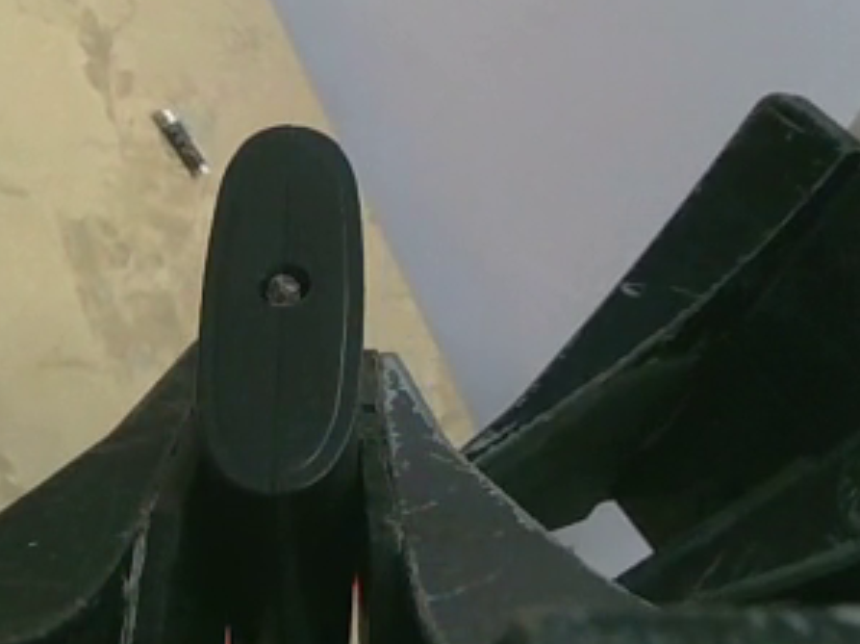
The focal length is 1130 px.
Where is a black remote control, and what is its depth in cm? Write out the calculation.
Pixel: (281, 319)
Endpoints: (218, 495), (357, 497)
Apparent span = sqrt((357 - 218)**2 + (497 - 495)**2) = 139 px
Physical span ~ 1.2 cm
Distance = focal length * physical span / apparent span = 1130 * 1.2 / 139 = 9.8 cm
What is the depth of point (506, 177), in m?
0.860
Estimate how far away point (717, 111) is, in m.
0.805
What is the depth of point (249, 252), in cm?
10.3
